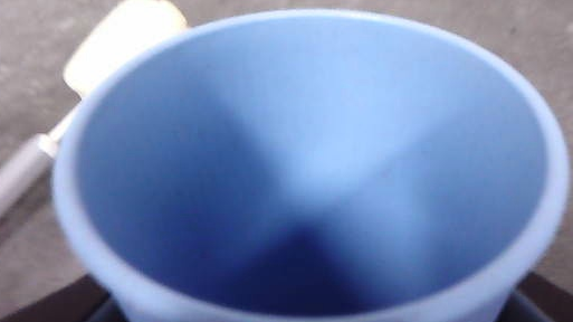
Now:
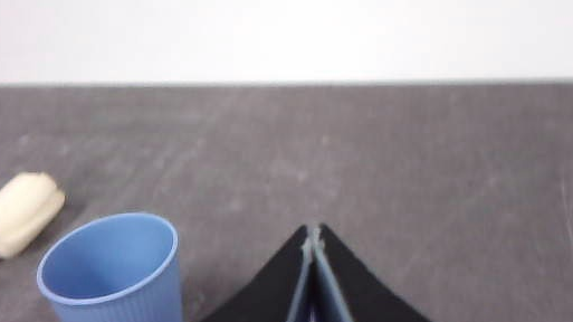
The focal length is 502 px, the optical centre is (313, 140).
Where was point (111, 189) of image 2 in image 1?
hidden
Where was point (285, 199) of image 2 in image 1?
[553, 73]
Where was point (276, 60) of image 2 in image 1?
out of view
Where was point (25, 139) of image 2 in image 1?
out of view
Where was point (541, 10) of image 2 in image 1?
out of view
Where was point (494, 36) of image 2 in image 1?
out of view
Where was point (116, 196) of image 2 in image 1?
hidden
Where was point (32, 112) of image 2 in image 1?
out of view
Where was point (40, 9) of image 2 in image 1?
out of view
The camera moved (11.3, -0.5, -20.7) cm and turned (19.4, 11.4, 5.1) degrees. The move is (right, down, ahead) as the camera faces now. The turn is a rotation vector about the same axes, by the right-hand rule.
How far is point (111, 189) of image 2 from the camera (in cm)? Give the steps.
Same point in image 1: hidden, so can't triangulate
Depth by eye ≈ 57.5 cm
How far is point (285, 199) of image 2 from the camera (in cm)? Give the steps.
Same point in image 1: (553, 73)
Lens distortion: small
Without the rotation = (553, 73) rotated by (-19.4, -11.4, -5.1) degrees = (441, 228)
Parallax in x = 441 - 285 = 156 px
Pixels from centre = 441 - 313 = 128 px
Depth = (focal length × move right - pixels from centre × move ahead) / parallax = (502 × 11.3 - 128 × (-20.7)) / 156 = (5672.6 - (-2649.6)) / 156 = 8322.2 / 156 = 53.3 cm
